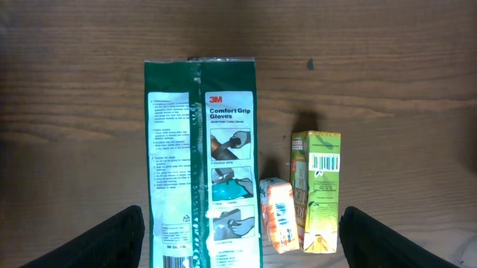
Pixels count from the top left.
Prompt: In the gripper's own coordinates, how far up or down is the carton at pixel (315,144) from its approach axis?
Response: 2.2in down

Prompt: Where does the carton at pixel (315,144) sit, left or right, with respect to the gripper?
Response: right

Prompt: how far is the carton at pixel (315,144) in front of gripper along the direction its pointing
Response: roughly 6.4in

